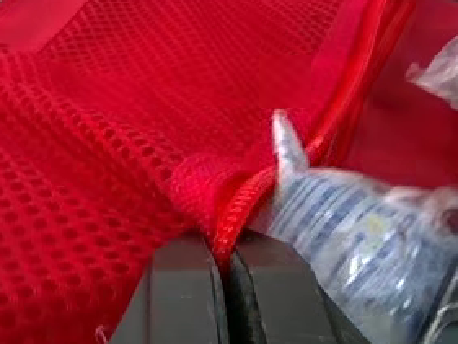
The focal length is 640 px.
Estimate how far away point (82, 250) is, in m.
0.110
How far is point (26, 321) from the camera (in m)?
0.099
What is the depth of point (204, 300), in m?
0.072
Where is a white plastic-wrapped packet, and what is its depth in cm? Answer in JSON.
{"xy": [380, 246], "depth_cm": 10.1}
